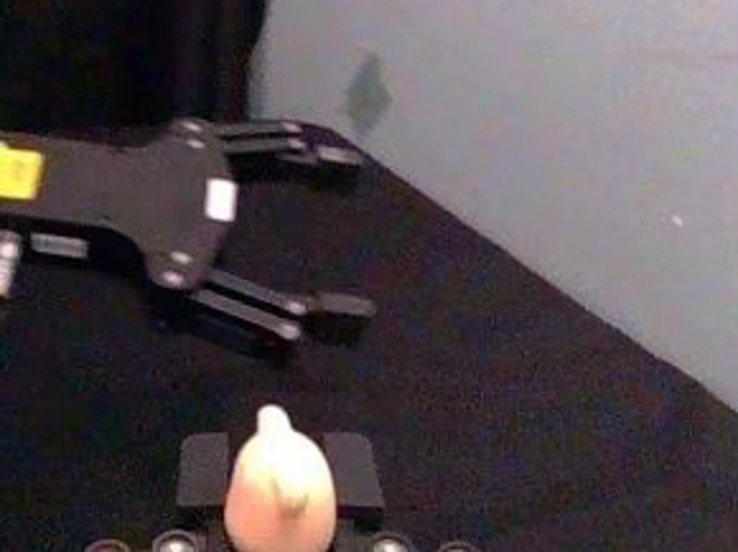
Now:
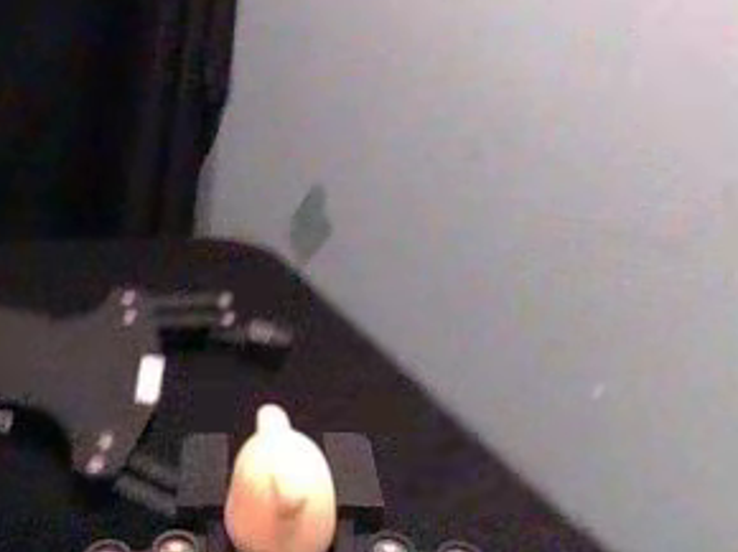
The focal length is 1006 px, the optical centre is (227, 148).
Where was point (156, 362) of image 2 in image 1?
[226, 185]
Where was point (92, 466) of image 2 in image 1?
[171, 281]
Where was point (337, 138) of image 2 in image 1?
[389, 3]
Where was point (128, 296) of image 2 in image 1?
[191, 127]
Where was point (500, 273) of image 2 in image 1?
[567, 114]
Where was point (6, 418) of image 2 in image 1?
[79, 244]
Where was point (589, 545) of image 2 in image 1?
[674, 374]
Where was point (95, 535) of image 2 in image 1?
[173, 384]
